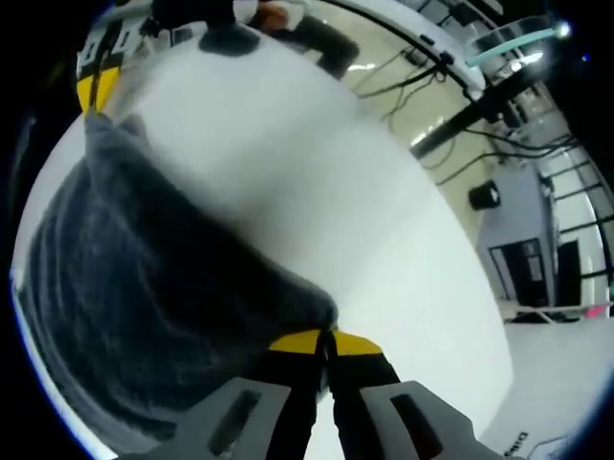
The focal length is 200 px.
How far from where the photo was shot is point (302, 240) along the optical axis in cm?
15.9

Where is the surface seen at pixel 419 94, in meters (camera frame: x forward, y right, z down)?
(1.588, 1.074, -1.566)

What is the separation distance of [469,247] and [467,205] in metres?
1.733

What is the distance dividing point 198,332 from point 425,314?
0.701 feet

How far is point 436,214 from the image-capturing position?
0.725 ft

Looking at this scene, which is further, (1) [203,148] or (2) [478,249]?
(2) [478,249]

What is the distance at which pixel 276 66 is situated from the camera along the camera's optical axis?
0.597ft

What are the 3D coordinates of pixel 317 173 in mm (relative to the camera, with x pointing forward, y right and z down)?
(173, -2, -58)

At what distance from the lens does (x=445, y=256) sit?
0.709 ft

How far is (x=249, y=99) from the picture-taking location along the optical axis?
163 mm

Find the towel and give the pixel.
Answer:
[144, 287]

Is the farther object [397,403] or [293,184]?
[293,184]

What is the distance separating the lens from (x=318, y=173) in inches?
6.83

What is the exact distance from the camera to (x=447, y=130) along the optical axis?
301 millimetres

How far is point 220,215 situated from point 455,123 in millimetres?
414

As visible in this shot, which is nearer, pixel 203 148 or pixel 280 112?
pixel 203 148

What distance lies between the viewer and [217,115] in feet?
0.491

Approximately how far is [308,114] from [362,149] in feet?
0.220
